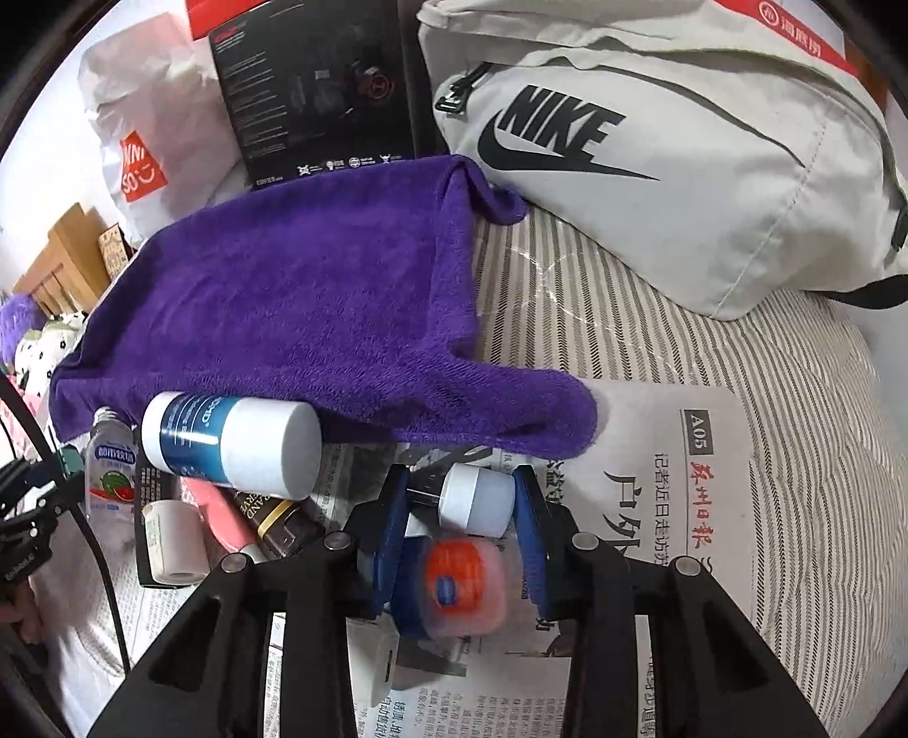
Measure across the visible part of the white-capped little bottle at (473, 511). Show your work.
True span ≈ 2.2 cm
Opposite edges: (468, 535), (484, 468)
Span in pixels = √((484 - 468)² + (535 - 468)²) = 69 px
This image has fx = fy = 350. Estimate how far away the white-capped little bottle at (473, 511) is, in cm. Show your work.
Depth = focal length · true span / span in pixels = 350 · 2.2 / 69 = 11.2 cm
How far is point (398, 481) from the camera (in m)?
0.103
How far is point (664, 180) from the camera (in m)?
0.133
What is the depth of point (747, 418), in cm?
13.4
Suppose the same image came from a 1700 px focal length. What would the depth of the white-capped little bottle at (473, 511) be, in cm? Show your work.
Depth = focal length · true span / span in pixels = 1700 · 2.2 / 69 = 54.2 cm
